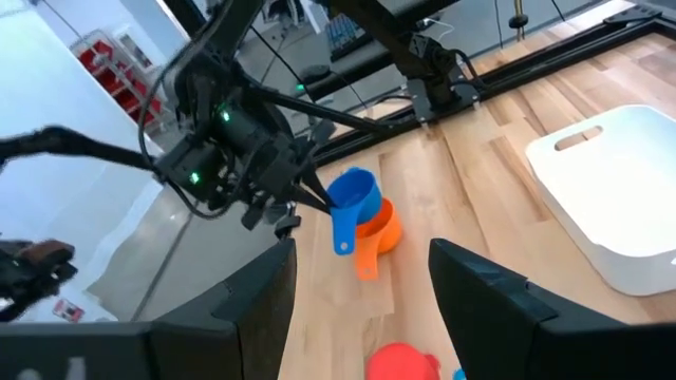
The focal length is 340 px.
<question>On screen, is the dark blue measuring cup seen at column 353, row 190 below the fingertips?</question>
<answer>no</answer>
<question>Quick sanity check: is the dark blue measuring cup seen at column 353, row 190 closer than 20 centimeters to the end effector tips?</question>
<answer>no</answer>
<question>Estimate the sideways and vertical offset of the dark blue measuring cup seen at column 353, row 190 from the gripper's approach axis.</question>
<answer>1.5 centimeters right, then 12.4 centimeters down</answer>
